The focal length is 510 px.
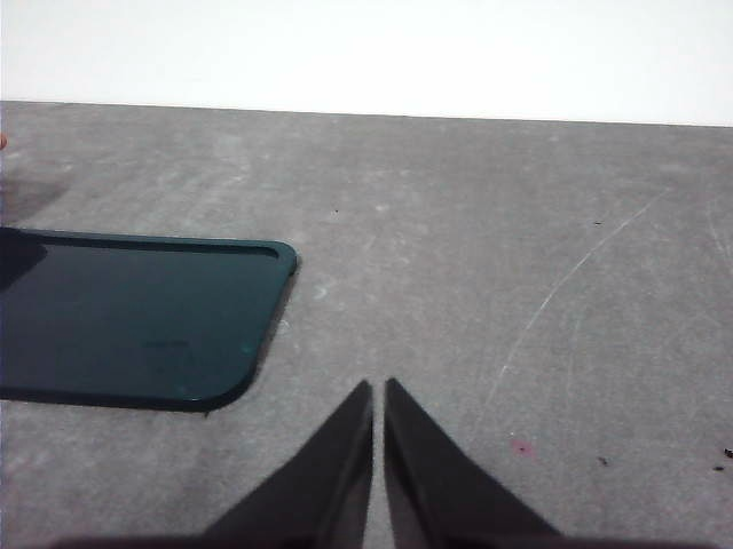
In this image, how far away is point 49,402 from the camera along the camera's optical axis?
269 mm

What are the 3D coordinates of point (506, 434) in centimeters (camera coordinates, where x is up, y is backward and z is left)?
(-7.9, -25.4, -6.4)

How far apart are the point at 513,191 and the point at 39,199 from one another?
0.435 metres

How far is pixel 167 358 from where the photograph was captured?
0.292m

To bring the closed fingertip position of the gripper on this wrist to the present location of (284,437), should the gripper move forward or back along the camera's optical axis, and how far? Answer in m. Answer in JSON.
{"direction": "forward", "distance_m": 0.128}

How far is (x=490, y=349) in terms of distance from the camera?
306 millimetres

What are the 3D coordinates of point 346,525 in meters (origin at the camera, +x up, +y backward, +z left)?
(-0.041, -0.085, 0.005)

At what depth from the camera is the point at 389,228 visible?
43.0 centimetres

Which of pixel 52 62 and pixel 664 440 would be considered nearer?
pixel 664 440

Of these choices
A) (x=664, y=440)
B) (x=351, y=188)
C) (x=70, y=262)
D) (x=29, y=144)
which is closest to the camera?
(x=664, y=440)

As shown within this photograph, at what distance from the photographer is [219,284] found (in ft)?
1.161

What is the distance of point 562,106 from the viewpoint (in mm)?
670

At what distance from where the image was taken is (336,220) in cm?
44.1

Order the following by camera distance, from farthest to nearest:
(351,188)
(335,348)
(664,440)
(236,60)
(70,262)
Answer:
(236,60) > (351,188) > (70,262) > (335,348) > (664,440)

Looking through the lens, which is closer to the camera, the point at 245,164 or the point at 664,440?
the point at 664,440

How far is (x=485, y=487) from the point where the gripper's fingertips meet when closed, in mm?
49

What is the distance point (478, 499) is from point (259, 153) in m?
0.541

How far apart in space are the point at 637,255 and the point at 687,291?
5.0cm

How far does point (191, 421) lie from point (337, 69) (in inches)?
21.02

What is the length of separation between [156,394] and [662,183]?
487 mm

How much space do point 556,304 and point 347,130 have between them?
0.386 m

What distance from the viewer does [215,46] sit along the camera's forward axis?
66.9 cm

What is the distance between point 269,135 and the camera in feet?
2.040

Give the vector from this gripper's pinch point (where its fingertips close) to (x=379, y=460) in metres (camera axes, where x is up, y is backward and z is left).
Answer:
(-0.057, -0.116, -0.001)

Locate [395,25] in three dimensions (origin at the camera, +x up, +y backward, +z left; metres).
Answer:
(0.305, -0.637, -0.025)

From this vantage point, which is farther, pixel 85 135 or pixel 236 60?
pixel 236 60

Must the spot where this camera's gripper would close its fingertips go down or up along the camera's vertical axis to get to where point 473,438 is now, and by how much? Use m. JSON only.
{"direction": "down", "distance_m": 0.051}
